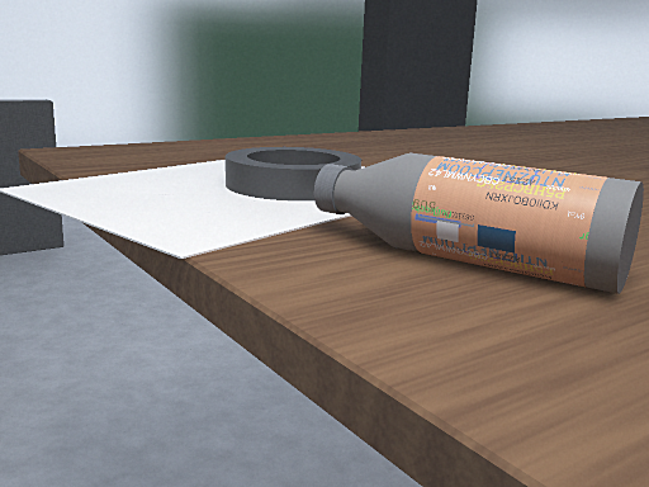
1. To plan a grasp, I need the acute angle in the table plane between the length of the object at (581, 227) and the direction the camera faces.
58 deg.
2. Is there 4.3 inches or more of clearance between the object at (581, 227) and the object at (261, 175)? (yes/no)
No.
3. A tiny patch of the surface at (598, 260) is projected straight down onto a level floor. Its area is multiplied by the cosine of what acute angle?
76 deg.
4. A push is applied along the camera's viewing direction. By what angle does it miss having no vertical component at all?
16 deg.
